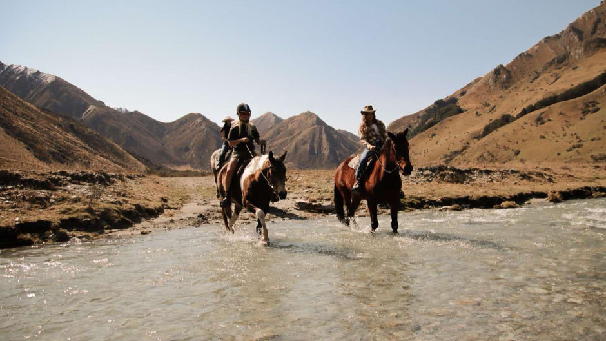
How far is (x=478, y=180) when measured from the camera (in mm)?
25203

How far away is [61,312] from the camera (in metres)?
4.43

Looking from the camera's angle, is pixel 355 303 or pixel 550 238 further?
pixel 550 238

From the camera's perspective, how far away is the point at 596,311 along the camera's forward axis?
4.07 m

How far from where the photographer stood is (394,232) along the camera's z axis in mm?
10211

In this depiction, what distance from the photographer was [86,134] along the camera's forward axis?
65.2 m

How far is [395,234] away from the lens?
10062mm

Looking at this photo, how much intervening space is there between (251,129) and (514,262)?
7.65 m

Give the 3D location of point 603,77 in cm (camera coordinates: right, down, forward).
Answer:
(6567, -2041, 7588)

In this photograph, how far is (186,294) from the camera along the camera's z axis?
507cm

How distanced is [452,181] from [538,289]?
20698mm

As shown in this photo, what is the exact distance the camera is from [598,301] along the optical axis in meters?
4.38

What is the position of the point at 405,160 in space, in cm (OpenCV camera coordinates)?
(266, -27, 900)

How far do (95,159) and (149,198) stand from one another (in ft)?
125

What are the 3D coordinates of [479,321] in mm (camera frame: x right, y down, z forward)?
(1987, 1701, 3900)

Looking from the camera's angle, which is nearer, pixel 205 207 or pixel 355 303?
pixel 355 303

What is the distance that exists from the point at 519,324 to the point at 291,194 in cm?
1756

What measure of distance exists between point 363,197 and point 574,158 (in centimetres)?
4988

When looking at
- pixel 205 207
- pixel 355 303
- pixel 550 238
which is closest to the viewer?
pixel 355 303

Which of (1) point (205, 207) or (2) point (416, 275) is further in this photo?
(1) point (205, 207)

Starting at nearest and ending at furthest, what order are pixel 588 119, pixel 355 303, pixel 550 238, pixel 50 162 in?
1. pixel 355 303
2. pixel 550 238
3. pixel 50 162
4. pixel 588 119

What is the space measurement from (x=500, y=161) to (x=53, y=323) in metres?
70.1

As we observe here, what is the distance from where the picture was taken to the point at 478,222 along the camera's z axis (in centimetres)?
1216
